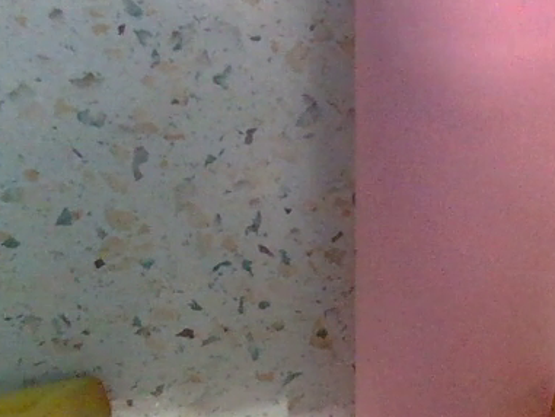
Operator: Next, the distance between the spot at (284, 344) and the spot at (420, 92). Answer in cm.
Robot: approx. 4.9 cm
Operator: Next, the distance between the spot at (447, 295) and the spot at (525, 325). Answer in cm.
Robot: approx. 1.7 cm
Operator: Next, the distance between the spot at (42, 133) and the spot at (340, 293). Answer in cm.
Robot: approx. 5.4 cm
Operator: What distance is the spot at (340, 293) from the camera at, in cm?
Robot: approx. 9.9 cm
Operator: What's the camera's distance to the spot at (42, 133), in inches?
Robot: approx. 3.3 in
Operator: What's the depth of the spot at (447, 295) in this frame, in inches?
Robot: approx. 3.9 in
